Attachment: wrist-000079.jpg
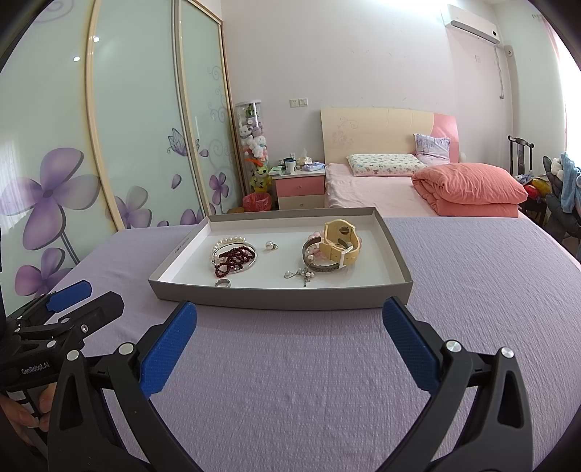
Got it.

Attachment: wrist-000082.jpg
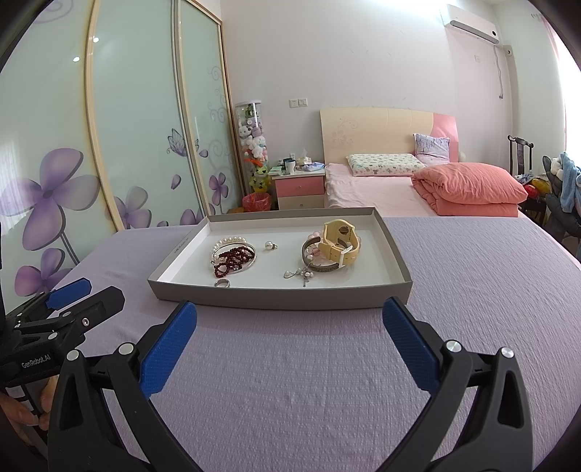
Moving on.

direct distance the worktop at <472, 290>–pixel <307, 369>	0.23 meters
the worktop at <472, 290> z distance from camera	0.21 meters
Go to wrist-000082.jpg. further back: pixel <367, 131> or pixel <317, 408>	pixel <367, 131>
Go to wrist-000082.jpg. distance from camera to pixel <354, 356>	0.18 meters
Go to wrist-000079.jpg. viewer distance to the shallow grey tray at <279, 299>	0.23 meters
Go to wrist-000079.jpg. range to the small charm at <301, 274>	0.29 meters
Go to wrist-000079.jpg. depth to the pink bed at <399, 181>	1.53 meters
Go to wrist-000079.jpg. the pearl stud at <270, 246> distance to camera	0.35 meters
